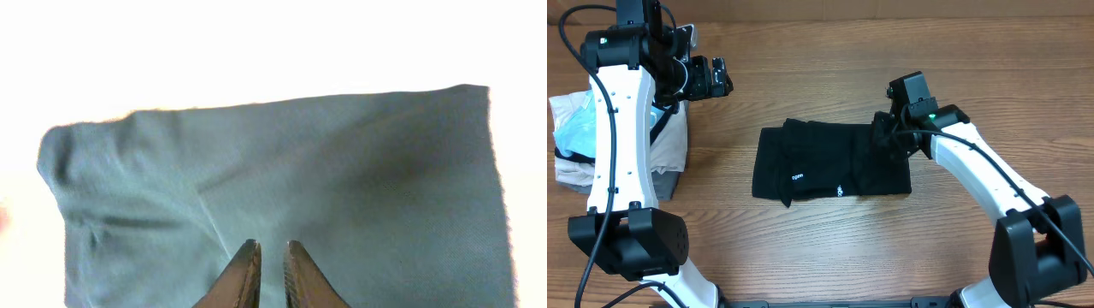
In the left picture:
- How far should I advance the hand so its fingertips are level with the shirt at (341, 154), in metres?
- 0.076m
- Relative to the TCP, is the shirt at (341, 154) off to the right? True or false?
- true
